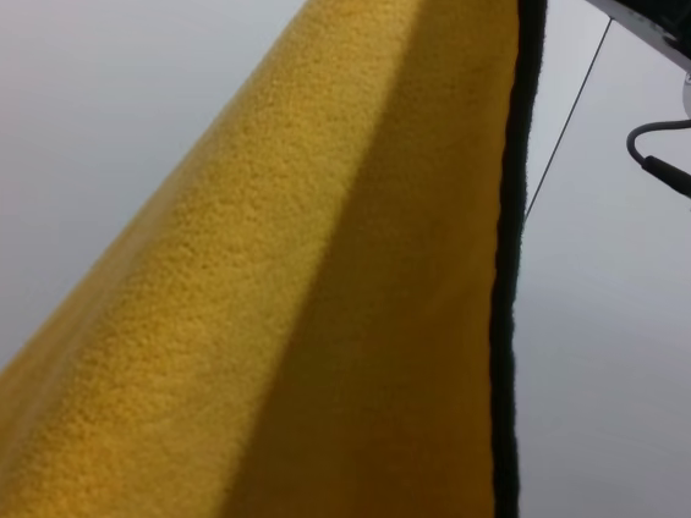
1. 1000 mm — is point x=637, y=192 closer than that to the camera? True or false?
true
2. 1800 mm — is point x=603, y=240 closer than that to the camera? True or false?
true
3. 1200 mm — is point x=615, y=34 closer than that to the camera? True or false?
true
4. 400 mm — is point x=612, y=97 closer than that to the camera? True or false?
false
5. 1000 mm — is point x=614, y=230 closer than that to the camera? True or false?
true
6. 400 mm — is point x=579, y=467 closer than that to the camera? True or false?
false
7. Point x=674, y=417: more than 970 mm from the lens or not? True or false?
false
